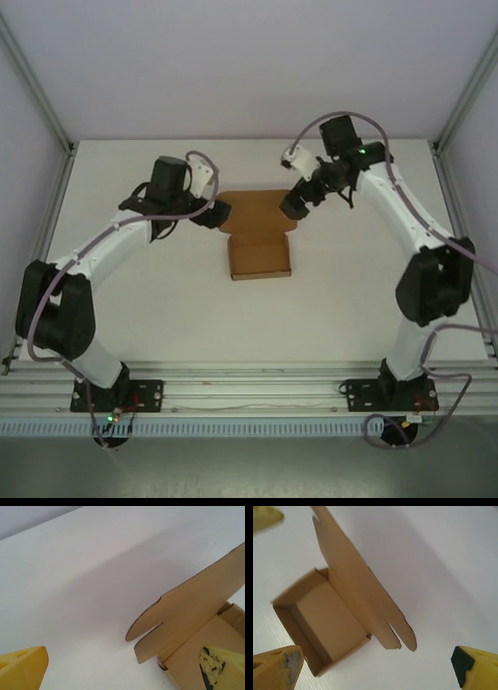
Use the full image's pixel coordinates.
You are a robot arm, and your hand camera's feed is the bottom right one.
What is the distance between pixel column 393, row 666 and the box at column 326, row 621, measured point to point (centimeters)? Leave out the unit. 15.2
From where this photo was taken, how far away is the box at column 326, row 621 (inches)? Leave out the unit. 11.4
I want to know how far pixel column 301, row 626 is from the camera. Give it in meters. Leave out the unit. 0.290
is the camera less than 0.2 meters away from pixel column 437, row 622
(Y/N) N
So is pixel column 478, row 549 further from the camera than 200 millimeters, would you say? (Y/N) Y
